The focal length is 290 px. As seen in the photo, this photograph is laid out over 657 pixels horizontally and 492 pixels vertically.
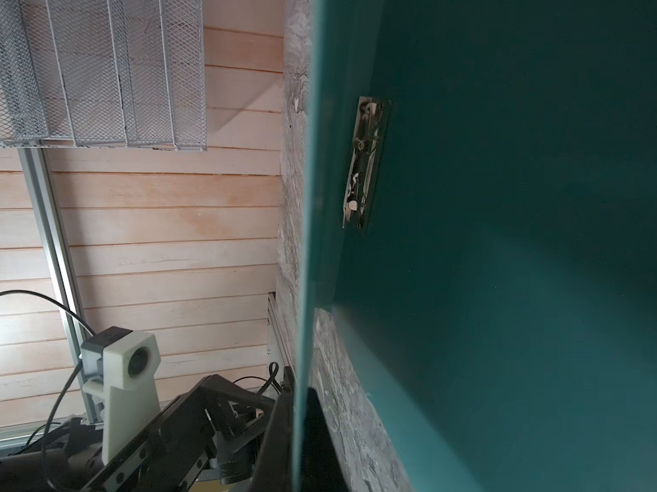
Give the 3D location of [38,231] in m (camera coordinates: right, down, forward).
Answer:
(-0.525, -0.024, 0.457)

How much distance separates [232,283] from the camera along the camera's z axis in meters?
0.67

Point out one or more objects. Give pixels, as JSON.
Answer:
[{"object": "metal clip", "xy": [366, 162]}]

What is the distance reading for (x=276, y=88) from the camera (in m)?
0.55

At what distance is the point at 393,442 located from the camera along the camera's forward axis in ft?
0.72

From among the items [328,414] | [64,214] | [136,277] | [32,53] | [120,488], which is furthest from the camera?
[136,277]

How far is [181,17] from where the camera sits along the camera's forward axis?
37.2cm

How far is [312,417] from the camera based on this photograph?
8.0cm

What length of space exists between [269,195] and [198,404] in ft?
1.46

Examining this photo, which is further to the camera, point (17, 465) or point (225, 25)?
point (225, 25)

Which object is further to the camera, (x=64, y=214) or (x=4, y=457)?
(x=64, y=214)

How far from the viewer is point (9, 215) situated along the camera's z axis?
1.500 feet

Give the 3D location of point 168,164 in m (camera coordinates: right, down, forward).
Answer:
(-0.316, -0.150, 0.530)

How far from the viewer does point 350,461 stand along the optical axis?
0.29 metres

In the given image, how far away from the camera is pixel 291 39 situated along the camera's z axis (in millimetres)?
419

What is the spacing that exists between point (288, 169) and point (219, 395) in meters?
0.33

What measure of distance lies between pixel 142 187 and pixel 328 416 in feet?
1.66

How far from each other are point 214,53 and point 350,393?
0.55 metres
